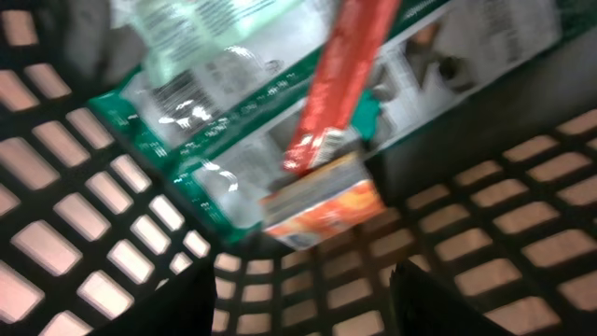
Answer right or left: where is the white barcode label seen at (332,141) relative to the pale green plastic packet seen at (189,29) in the photo?
Answer:
Right
Starting at the pale green plastic packet in the picture, would you move down or up to reach the white barcode label?
Answer:
Down
